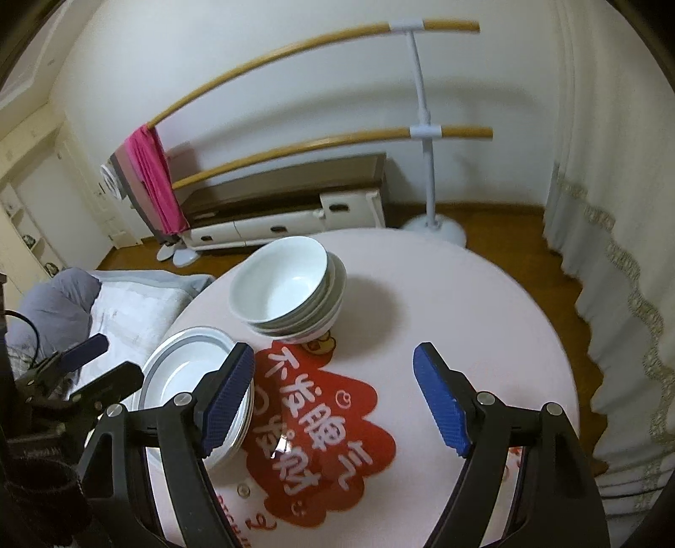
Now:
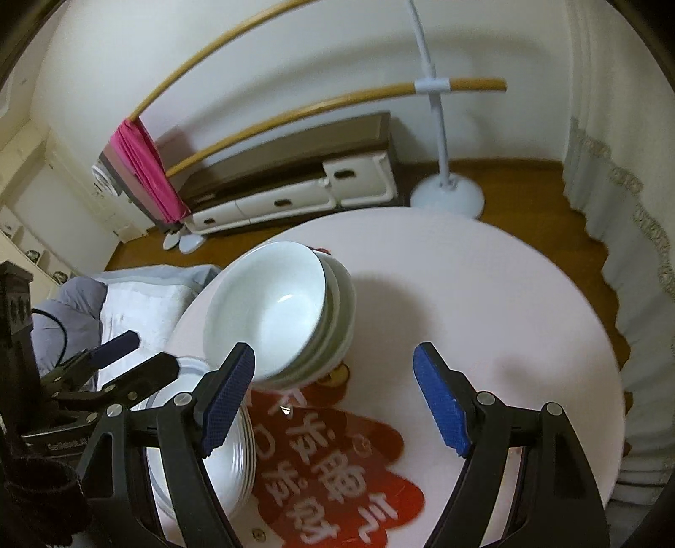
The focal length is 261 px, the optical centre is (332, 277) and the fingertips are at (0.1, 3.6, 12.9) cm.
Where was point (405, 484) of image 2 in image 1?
[380, 433]
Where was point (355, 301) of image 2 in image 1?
[346, 280]
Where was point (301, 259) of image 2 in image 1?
[311, 249]
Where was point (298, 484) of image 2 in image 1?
[285, 436]
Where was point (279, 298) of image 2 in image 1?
[289, 278]
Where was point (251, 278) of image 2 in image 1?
[267, 263]
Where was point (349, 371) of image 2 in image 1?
[335, 342]
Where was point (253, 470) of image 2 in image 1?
[246, 429]
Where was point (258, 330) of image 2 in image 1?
[269, 302]
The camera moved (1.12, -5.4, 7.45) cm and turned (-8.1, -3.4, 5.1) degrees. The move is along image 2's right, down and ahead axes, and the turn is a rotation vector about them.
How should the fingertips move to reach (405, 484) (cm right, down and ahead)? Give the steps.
Same point in image 1: (380, 433)
Lens distortion: too large to triangulate
Estimated depth: about 15.1 cm
Right of the camera: about 5.8 cm
Down from the camera: about 16.4 cm
Offset = (right, down, depth) - fingertips = (5.8, 16.4, 15.1) - (0.1, 3.6, 12.9) = (5.7, 12.8, 2.2) cm
Between the fingers? no
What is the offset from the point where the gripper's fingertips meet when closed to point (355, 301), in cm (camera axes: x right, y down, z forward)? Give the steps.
Same point in image 1: (346, 280)
Lens distortion: small
Corrected for the turn = (346, 280) rotated by (8.1, 3.4, -5.1) degrees = (360, 241)
Shift in y = 241 - 301 = -60 px
Pixels from centre = 241 - 277 = -36 px
Depth = (focal length * move down - pixels from centre * move ahead) / shift = (261 * (-5.4) - (-36) * 7.45) / (-60) = (-1409.4 - (-268.2)) / (-60) = -1141.2 / (-60) = 19.0 cm
Right of the camera = (x - centre x) * depth / focal length = (355 - 332) * 19.0 / 261 = 1.7 cm
Down from the camera = (y - centre y) * depth / focal length = (301 - 277) * 19.0 / 261 = 1.7 cm
Offset = (right, down, depth) - fingertips = (1.7, 1.7, 19.0) - (0.1, 3.6, 12.9) = (1.6, -1.9, 6.1) cm
Between the fingers? no
